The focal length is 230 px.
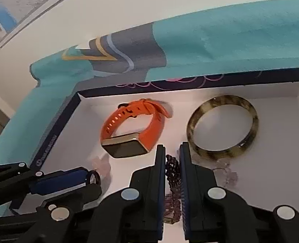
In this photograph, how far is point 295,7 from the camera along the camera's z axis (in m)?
0.170

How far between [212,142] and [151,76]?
0.138 meters

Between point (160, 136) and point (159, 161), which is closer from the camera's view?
point (159, 161)

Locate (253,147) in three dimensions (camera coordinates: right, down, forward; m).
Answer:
(0.078, 0.021, 0.156)

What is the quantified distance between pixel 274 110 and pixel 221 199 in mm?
122

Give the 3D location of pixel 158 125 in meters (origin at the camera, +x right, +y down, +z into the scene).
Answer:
(0.009, 0.004, 0.208)

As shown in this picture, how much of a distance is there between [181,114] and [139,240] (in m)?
0.154

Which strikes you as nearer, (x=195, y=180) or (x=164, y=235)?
(x=195, y=180)

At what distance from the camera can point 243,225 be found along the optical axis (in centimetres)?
6.1

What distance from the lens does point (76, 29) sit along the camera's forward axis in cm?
37.3

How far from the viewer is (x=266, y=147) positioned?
15.0 centimetres

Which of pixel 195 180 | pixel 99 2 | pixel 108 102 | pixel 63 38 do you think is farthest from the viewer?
pixel 63 38

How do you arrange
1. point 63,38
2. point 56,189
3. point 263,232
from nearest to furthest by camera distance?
point 263,232 → point 56,189 → point 63,38

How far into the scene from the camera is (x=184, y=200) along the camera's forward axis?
81 mm

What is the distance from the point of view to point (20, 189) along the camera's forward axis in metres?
0.183

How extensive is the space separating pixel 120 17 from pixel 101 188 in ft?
0.797

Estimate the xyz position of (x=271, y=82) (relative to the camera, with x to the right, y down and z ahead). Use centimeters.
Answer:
(9.8, -3.0, 15.9)

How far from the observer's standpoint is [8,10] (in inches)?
16.38

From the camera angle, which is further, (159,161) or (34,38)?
(34,38)

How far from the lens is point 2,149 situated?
0.400 metres

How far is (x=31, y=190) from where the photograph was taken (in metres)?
0.184

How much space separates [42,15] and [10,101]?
39.17 inches

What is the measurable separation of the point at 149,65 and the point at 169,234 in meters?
0.249
